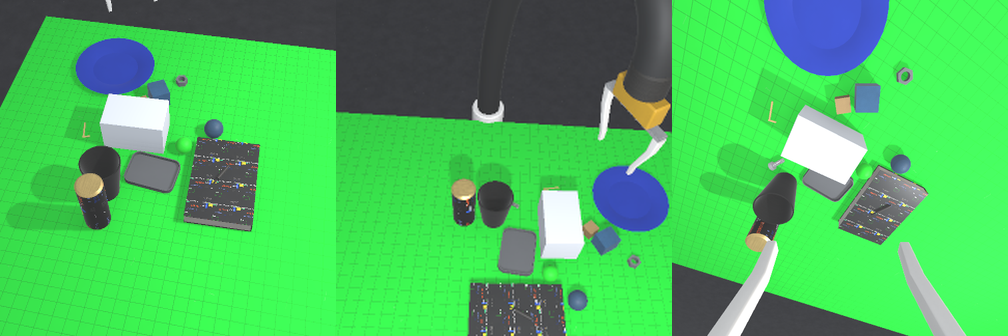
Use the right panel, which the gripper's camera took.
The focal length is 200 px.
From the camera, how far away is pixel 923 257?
2.027 ft

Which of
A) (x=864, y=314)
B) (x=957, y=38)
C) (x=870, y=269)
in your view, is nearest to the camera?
(x=957, y=38)

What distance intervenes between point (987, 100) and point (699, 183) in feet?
2.177

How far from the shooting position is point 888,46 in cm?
35.2

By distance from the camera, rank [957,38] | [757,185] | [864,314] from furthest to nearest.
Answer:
[864,314] > [757,185] > [957,38]

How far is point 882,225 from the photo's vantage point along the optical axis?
516mm

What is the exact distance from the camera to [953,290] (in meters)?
0.703

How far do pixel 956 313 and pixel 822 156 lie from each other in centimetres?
86.6

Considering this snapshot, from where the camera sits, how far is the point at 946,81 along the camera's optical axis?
0.380 metres

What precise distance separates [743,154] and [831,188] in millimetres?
218

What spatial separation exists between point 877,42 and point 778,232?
1.699ft

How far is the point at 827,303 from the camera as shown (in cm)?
74.1

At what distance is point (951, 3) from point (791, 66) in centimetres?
28.2

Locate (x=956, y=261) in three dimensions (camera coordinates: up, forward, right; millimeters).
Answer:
(-294, 627, 363)

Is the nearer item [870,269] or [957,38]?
[957,38]

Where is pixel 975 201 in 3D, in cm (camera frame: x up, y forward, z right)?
(-8.7, 51.5, 34.5)

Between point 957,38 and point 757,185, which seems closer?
point 957,38

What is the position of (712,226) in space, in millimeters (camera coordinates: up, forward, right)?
(-167, 553, -362)

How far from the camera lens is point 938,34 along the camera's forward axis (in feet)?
1.129

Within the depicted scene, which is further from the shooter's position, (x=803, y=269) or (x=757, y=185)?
(x=803, y=269)

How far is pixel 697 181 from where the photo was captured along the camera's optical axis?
18.95 inches

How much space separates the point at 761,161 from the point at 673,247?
439 millimetres

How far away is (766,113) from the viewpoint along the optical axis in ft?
1.326
